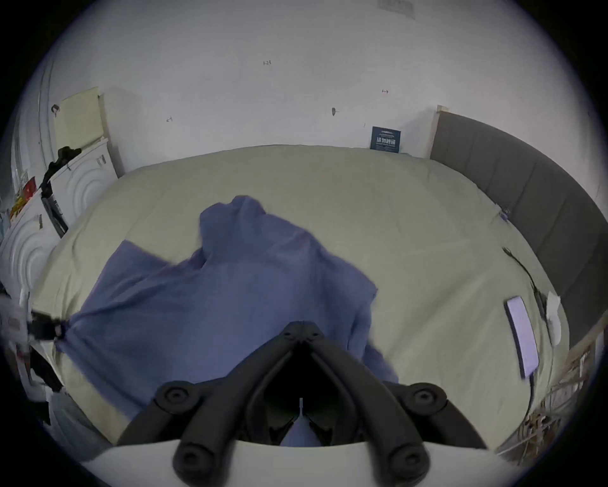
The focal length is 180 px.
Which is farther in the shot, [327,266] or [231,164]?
[231,164]

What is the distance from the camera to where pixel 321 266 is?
256 mm

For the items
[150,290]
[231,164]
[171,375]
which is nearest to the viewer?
[171,375]

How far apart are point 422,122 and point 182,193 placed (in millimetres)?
1212

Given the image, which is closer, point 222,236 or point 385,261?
point 385,261

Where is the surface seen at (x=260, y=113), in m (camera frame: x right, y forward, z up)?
(-0.230, 0.765, 0.677)

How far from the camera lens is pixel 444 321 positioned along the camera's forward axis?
0.188m

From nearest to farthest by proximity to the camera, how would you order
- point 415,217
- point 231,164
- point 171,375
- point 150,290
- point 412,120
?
point 171,375, point 150,290, point 415,217, point 231,164, point 412,120

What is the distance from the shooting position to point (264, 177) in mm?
508

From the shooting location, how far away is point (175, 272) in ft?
0.805

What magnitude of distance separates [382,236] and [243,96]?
95.5 cm

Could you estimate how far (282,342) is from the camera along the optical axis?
0.276 ft

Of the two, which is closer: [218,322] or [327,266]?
[218,322]

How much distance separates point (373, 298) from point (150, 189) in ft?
2.807

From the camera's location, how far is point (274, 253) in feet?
0.889

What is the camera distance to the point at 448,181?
507 mm

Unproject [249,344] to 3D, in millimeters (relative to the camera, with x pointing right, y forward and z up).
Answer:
(-63, 180, -116)

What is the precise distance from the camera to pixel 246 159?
68.1 cm

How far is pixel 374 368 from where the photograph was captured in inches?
6.22

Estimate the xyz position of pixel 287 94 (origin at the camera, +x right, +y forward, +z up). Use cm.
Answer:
(-8.4, 69.7, 74.8)

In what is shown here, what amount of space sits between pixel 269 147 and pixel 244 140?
17.2 centimetres

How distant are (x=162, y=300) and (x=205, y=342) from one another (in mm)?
106

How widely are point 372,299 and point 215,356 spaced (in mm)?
208
